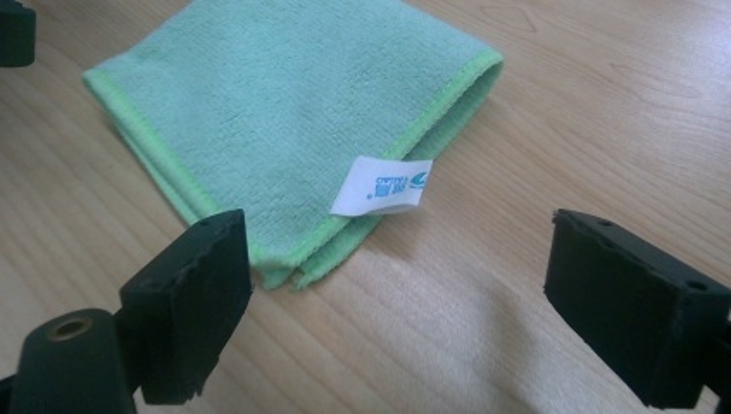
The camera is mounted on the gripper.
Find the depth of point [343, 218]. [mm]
I'd say 125 millimeters.
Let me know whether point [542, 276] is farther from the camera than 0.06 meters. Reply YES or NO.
YES
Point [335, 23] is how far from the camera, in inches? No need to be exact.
It's 6 inches away.
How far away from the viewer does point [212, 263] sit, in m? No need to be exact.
Maybe 0.07 meters.
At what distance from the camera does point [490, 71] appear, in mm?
Approximately 143 millimeters.
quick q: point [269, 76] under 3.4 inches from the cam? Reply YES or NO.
NO
